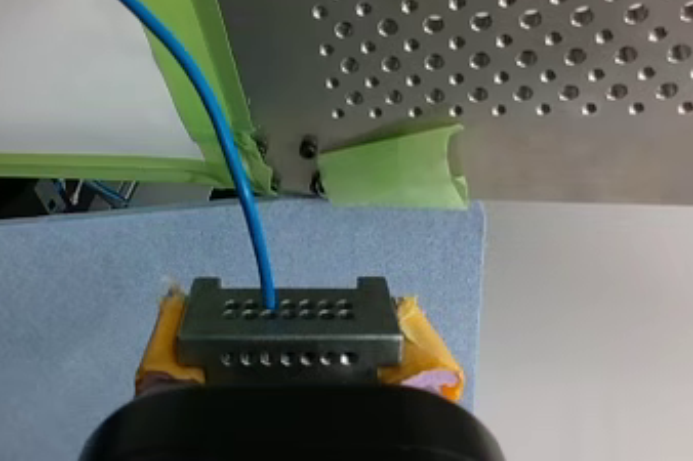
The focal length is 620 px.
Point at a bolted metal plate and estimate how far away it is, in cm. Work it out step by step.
Position in the image: (320, 341)
Edge pixels: (179, 330), (398, 330)
Apparent size = 398 − 179 = 219 px
Physical size ≈ 3.9 cm
Distance = focal length × physical size / apparent size = 620 × 3.9 / 219 = 11.0 cm
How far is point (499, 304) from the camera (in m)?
0.713
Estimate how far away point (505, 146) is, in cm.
32.4
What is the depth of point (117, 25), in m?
0.317
